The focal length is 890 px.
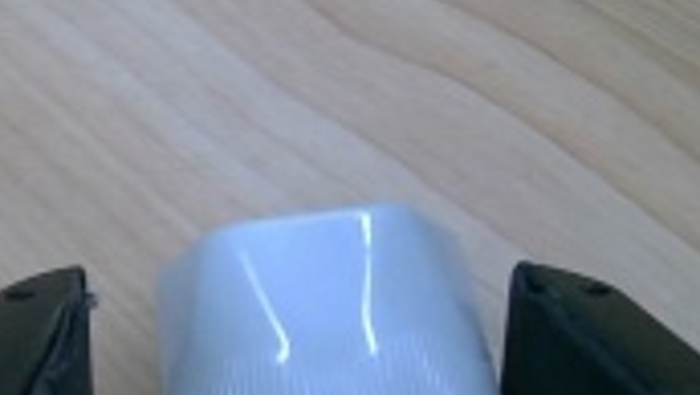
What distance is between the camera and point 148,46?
14.6cm

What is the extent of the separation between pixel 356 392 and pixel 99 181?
0.224 feet

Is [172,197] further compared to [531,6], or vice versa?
[531,6]

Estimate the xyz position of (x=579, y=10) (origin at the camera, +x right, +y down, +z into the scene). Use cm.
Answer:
(3.8, -3.2, 16.2)

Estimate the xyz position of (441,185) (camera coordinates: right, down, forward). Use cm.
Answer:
(1.4, -0.2, 14.2)

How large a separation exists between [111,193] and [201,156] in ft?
0.050

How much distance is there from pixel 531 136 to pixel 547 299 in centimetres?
6.3

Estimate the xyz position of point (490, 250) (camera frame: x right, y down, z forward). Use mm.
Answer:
(21, 8, 139)

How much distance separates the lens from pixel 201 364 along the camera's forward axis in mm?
85

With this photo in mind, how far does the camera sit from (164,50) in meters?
0.146

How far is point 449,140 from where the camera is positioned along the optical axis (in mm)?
146

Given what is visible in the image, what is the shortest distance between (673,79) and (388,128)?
1.95 inches

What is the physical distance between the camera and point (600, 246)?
0.142m

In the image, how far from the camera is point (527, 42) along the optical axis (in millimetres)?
157

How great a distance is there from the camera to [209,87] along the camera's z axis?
0.473 ft

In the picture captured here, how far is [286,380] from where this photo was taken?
0.270 feet

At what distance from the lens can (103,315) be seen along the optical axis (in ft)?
0.409
